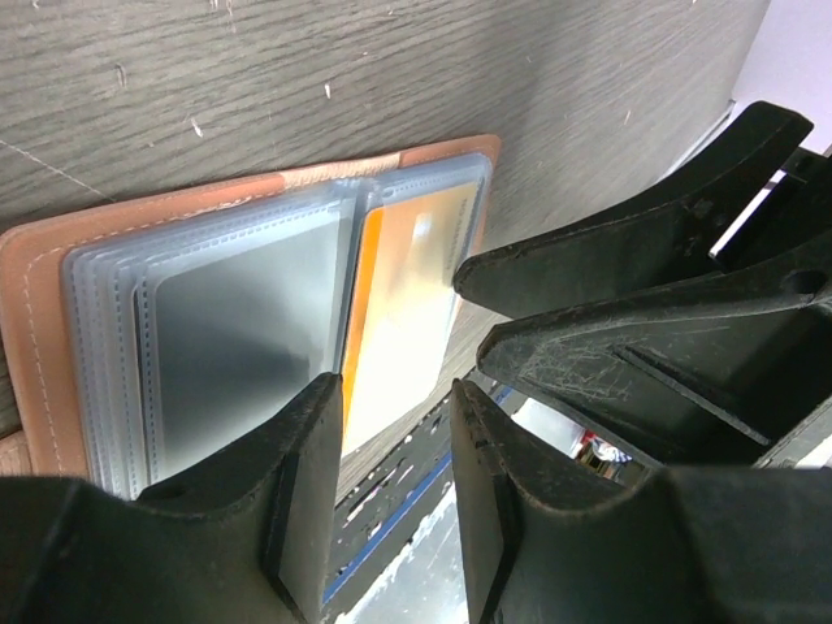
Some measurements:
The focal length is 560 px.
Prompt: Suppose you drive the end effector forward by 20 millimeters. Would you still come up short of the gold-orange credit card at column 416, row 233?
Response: Yep

